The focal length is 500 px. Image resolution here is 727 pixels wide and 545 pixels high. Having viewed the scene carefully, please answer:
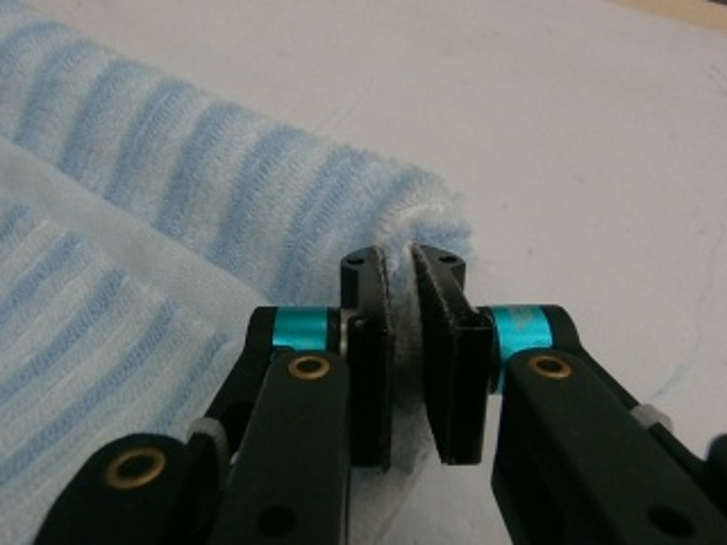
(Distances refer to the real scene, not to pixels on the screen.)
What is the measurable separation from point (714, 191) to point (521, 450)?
5.83 inches

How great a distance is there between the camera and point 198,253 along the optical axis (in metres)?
0.11

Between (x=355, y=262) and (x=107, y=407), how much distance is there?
57mm

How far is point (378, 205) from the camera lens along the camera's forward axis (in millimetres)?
101

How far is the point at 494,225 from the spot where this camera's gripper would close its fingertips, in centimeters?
6.0

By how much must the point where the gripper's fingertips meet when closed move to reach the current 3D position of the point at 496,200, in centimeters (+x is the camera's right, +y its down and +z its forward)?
(3.8, -3.0, 5.0)

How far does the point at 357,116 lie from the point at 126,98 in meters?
0.08

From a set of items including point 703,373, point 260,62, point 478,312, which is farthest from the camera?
point 260,62

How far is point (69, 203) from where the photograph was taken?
0.425ft

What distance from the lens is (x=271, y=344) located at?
7.7 cm

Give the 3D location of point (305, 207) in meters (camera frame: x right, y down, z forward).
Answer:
(-0.012, -0.013, 0.101)

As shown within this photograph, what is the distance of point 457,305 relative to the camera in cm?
8.2

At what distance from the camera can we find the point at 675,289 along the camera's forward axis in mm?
145

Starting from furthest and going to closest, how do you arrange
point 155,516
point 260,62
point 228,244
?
1. point 260,62
2. point 228,244
3. point 155,516

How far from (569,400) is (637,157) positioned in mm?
145

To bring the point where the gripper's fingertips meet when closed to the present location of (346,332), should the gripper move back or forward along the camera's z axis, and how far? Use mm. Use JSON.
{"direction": "back", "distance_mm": 35}

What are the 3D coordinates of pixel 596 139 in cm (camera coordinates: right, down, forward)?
(8.4, -4.8, 18.1)

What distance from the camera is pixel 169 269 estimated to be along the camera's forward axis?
112 mm

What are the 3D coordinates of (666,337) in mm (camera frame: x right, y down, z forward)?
(82, 18, 136)

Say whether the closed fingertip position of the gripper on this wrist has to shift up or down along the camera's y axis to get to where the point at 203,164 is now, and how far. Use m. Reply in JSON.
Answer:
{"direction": "up", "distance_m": 0.032}

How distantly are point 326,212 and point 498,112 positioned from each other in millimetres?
116

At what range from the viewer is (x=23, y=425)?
0.301ft

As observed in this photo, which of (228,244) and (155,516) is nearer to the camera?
(155,516)

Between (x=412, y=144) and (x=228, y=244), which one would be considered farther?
(x=412, y=144)

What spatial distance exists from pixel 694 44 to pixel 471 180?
0.450 ft

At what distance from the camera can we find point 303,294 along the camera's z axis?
0.339 ft

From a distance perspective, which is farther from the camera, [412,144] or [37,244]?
[412,144]
